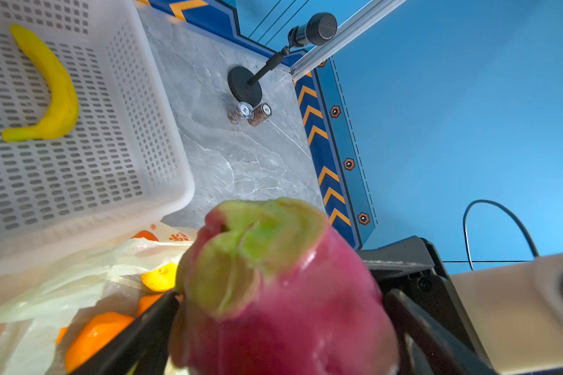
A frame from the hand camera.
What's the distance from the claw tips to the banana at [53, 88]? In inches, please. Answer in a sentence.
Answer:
From the fingertips, the distance to the banana at [53, 88] comes to 16.7 inches.
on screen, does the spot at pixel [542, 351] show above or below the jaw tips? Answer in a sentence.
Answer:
In the image, the spot at pixel [542, 351] is below the jaw tips.
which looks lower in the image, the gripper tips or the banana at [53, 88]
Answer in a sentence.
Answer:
In the image, the gripper tips appear lower than the banana at [53, 88].
